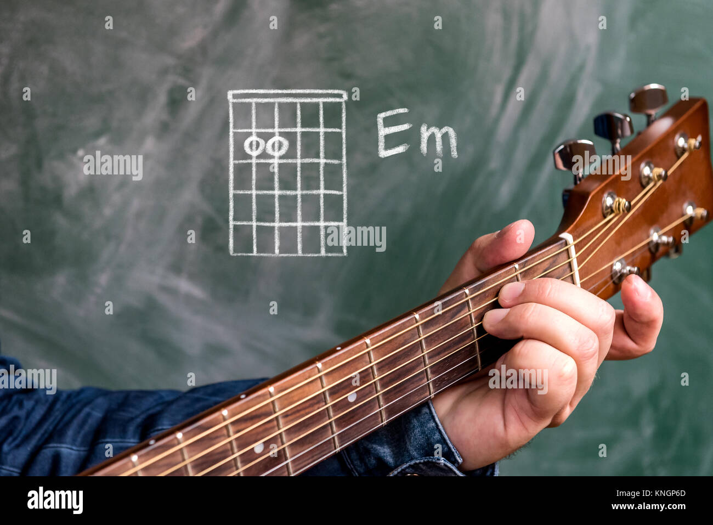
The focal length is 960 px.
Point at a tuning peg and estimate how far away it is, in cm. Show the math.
Location: (574, 157)
Opposite edges: (556, 168), (593, 144)
Apparent size = sqrt((593 - 556)^2 + (168 - 144)^2) = 44 px
True size ≈ 2.7 cm
Distance = focal length * true size / apparent size = 960 * 2.7 / 44 = 58.9 cm
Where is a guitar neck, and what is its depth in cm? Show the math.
Location: (346, 387)
Opposite edges: (86, 472), (575, 272)
Apparent size = sqrt((575 - 86)^2 + (472 - 272)^2) = 528 px
True size ≈ 28.3 cm
Distance = focal length * true size / apparent size = 960 * 28.3 / 528 = 51.5 cm
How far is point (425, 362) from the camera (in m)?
0.534
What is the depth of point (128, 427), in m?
0.607
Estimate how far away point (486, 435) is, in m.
0.564
